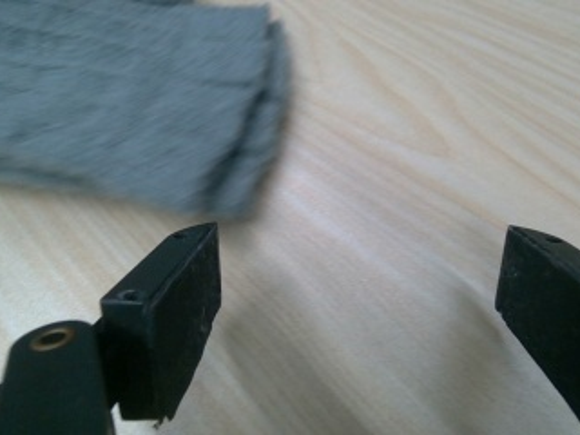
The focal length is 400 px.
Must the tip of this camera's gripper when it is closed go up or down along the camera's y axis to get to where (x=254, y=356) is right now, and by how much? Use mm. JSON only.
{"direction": "down", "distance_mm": 30}

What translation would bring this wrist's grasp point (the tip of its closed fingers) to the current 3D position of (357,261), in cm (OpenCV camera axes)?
(0.3, 0.7, 0.4)

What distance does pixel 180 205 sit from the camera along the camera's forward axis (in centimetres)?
11.8

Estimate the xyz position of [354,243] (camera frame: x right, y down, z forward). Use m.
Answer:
(0.020, 0.008, 0.118)

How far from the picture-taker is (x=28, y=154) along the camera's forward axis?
13.5 centimetres

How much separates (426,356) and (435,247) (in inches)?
1.26

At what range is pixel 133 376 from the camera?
63 mm

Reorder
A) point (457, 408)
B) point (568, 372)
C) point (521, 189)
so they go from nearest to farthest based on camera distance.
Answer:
point (568, 372) → point (457, 408) → point (521, 189)

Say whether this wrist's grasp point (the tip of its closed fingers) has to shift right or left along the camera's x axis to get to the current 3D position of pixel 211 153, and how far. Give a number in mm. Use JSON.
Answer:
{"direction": "left", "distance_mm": 42}

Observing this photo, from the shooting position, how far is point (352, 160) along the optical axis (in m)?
0.133

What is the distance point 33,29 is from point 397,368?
19.2 centimetres

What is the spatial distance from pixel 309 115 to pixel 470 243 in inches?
2.81

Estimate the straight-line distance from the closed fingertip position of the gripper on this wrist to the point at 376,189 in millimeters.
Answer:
24

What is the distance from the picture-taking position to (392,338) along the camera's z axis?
10.4 cm

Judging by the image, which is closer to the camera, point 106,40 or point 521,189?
point 521,189

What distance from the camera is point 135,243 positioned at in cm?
12.3

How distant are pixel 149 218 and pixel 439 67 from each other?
12.1 centimetres

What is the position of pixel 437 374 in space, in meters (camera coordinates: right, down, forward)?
(0.038, 0.041, 0.099)

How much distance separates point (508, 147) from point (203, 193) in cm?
10.3

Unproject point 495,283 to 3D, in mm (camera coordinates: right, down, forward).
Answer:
(59, 19, 109)

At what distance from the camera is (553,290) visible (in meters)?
0.071

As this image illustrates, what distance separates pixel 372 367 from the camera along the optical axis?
0.101 metres

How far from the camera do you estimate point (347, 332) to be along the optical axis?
0.348 ft

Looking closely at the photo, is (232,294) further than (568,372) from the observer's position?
Yes

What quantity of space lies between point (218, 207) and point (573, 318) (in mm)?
95

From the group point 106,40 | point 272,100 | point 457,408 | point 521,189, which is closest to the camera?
point 457,408

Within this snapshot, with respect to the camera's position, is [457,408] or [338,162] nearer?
[457,408]
